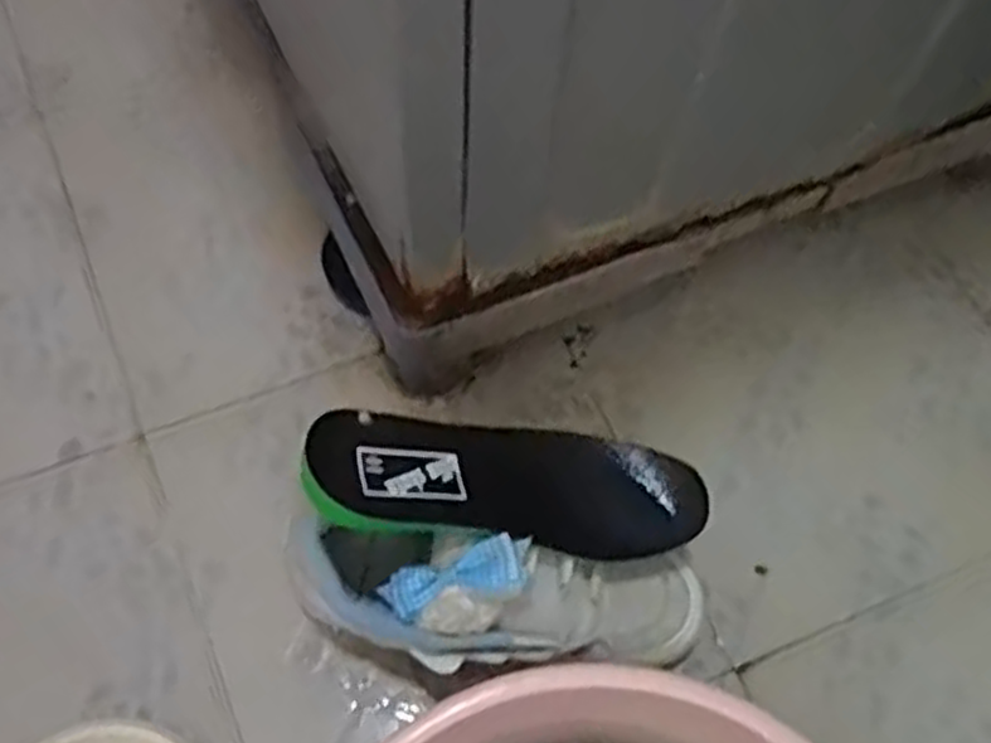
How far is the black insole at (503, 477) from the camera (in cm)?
50.1
